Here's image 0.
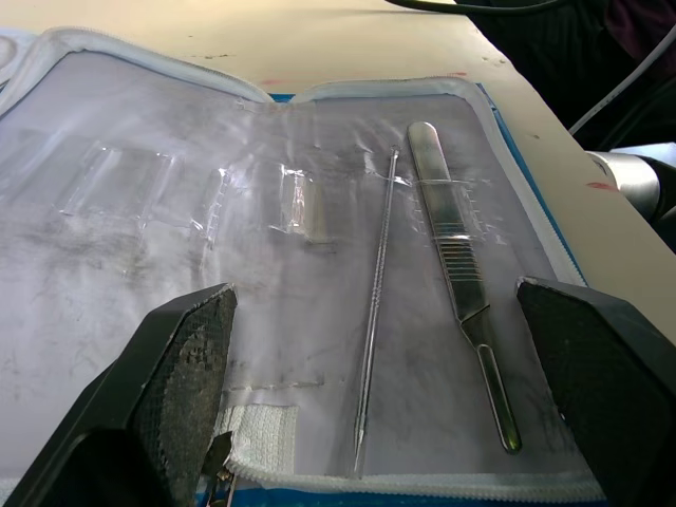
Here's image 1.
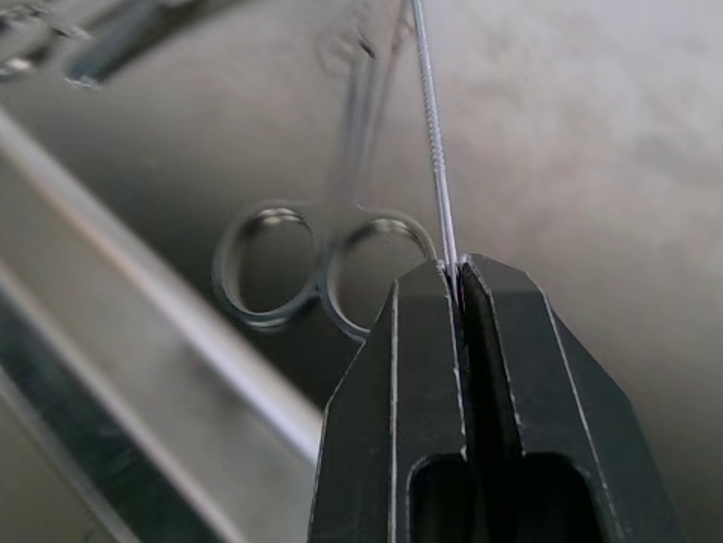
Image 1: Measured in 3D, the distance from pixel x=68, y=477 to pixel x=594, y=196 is 4.7 inches.
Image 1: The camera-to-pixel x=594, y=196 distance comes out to 4.9 inches.
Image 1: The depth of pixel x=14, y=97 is 6.0 inches.
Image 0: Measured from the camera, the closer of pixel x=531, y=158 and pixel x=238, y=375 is pixel x=238, y=375.
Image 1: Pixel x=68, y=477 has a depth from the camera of 4.4 inches.
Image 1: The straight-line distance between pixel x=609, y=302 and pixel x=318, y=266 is 2.3 inches.
